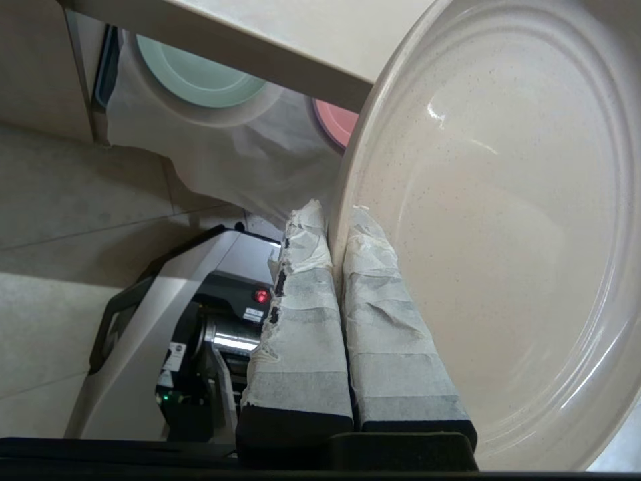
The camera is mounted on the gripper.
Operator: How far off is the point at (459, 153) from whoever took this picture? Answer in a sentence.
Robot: From the lens, the point at (459, 153) is about 6.5 in away.
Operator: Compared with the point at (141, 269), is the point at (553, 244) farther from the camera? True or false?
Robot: False
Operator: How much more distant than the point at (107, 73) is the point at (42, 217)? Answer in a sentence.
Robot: Behind the point at (107, 73), at a greater camera distance, sits the point at (42, 217), by 14.9 in.
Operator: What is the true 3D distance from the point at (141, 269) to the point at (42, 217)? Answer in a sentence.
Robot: A string stretched from the point at (141, 269) to the point at (42, 217) would measure 9.6 in.
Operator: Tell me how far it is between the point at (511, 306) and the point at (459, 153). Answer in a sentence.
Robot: distance from the point at (511, 306) to the point at (459, 153) is roughly 2.6 in
